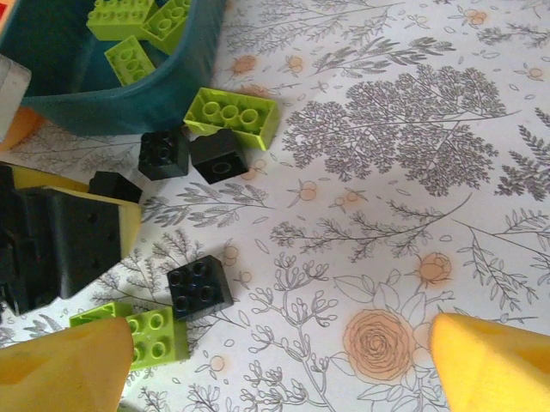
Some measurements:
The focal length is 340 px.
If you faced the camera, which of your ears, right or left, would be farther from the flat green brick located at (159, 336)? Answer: left
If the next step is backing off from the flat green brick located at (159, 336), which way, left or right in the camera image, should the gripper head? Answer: right
